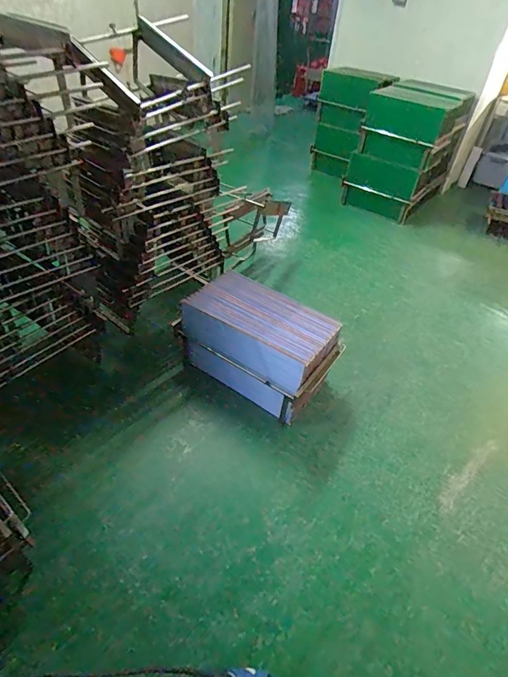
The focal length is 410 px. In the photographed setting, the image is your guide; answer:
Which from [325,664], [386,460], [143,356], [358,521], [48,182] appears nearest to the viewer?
[325,664]

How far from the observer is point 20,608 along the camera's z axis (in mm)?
1197

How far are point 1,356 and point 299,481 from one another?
1.184 meters

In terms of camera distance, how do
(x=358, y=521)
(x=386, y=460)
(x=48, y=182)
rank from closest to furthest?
1. (x=48, y=182)
2. (x=358, y=521)
3. (x=386, y=460)

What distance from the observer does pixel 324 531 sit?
1.427m

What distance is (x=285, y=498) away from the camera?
1.504 meters

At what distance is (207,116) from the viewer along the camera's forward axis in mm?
1706

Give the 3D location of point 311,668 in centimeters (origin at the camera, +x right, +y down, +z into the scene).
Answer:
(16.0, 91.9, 114.6)

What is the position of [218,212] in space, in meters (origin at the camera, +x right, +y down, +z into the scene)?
(-0.179, -0.628, 2.057)

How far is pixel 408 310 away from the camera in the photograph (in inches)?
97.74

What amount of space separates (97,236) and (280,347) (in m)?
0.834

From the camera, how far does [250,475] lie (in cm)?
156.0

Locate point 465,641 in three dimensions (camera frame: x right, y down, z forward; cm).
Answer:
(63.1, 90.4, 122.6)

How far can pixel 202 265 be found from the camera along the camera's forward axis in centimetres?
219.1

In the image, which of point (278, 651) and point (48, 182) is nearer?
point (278, 651)

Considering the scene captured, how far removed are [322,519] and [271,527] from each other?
0.624 ft

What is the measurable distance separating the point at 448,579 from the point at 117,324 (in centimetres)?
165.2

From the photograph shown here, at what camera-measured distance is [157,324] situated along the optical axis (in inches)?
84.41

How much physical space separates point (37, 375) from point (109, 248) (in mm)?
595

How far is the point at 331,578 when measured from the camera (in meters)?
1.316

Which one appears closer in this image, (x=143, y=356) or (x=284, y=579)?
(x=284, y=579)

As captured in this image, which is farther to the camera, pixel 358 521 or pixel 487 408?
pixel 487 408

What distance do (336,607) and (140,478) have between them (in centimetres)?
79.3
